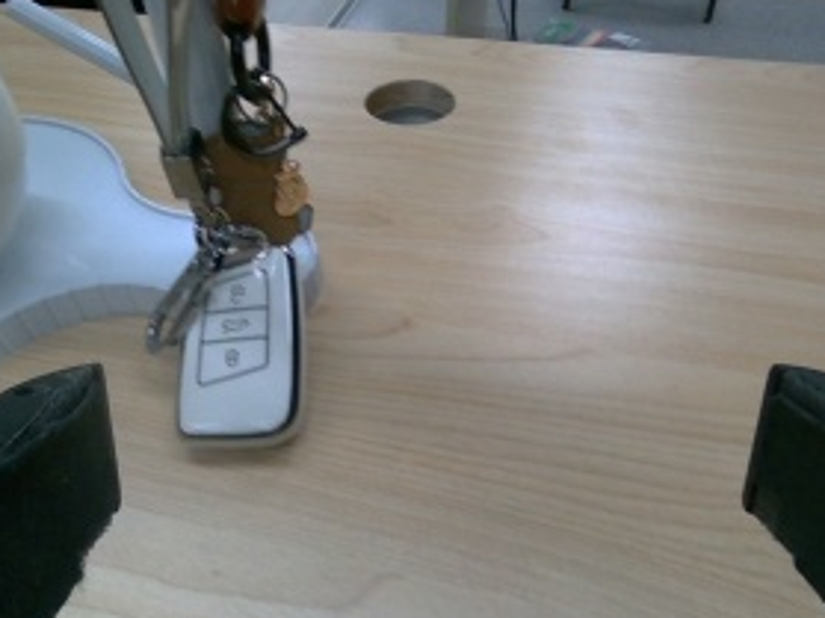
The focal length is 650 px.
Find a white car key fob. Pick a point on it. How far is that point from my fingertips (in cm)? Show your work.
Where the fingertips would meet: pixel (428, 385), depth ≈ 11.2 cm
White car key fob: pixel (240, 382), depth ≈ 20.0 cm
Ahead = object depth - fingertip depth = 20.0 - 11.2 = 8.8 cm
Right of the fingertips ≈ -5.1 cm
Down from the fingertips ≈ 0.4 cm
Total distance = sqrt(ahead^2 + right^2 + down^2) = sqrt(8.8^2 + (-5.1)^2 + 0.4^2) = 10.2 cm
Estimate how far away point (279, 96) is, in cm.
19.5
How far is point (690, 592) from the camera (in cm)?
17.2
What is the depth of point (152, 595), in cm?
17.7
